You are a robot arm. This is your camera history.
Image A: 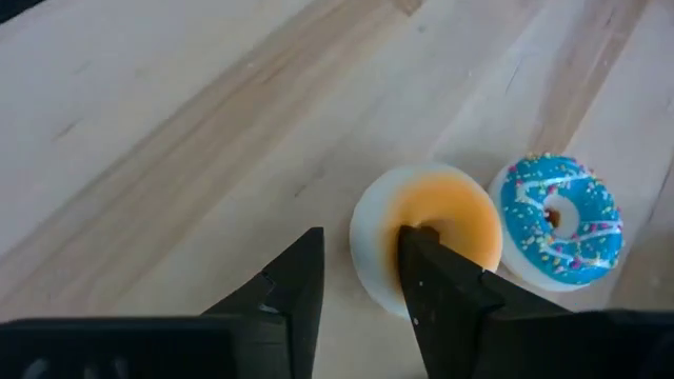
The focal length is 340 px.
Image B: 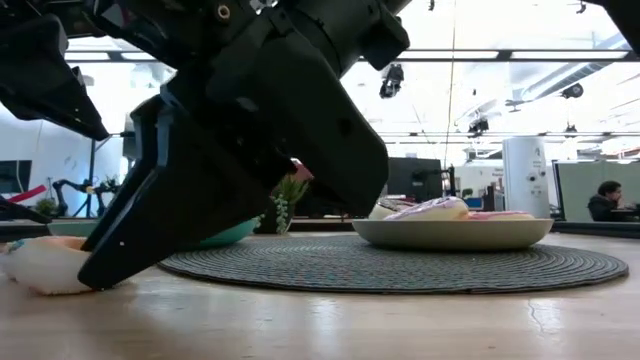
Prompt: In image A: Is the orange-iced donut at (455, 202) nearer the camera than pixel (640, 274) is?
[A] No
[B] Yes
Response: B

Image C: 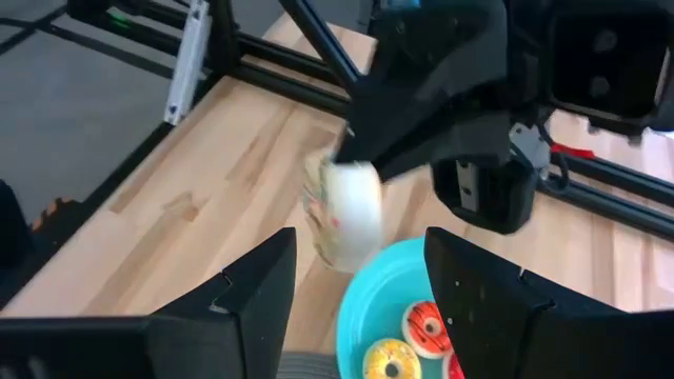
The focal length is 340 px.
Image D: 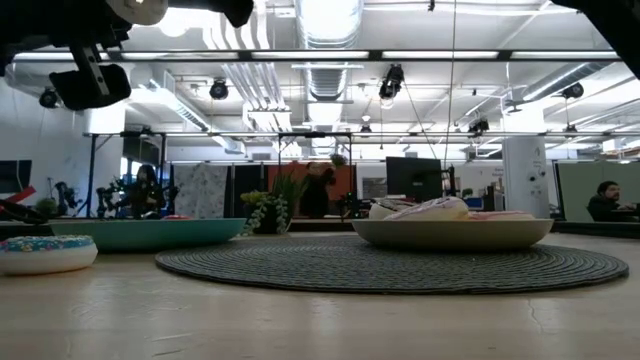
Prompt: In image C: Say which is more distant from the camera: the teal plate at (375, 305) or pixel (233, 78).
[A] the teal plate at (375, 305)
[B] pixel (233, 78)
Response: B

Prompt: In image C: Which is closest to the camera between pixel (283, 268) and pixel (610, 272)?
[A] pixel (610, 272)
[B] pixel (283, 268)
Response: B

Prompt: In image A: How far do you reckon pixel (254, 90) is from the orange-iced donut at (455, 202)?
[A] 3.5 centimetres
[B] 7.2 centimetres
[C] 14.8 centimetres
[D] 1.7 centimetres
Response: B

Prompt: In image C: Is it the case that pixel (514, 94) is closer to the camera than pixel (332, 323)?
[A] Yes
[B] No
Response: A

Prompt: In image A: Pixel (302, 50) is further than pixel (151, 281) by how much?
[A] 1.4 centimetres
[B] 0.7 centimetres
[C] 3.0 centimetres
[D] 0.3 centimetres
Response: C

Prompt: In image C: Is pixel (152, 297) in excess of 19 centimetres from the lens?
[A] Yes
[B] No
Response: A

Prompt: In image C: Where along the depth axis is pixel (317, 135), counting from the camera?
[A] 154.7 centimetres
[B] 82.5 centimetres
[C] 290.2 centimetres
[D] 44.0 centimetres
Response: D

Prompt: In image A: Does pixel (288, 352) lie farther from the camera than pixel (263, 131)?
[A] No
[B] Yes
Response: A

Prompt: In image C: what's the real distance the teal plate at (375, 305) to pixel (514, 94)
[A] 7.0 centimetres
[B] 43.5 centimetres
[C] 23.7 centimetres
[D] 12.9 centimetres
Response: C

